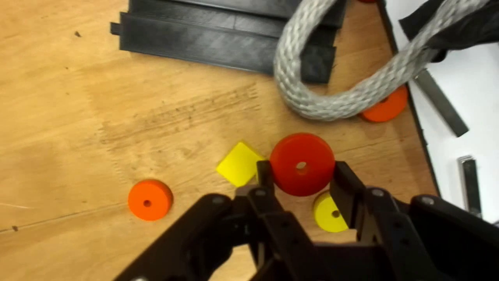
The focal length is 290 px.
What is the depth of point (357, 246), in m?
0.095
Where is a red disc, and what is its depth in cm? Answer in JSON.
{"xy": [302, 157], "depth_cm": 15.9}
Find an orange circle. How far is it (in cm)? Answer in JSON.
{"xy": [149, 195], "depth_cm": 24.1}
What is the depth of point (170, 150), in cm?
23.9
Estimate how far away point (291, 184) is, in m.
0.163
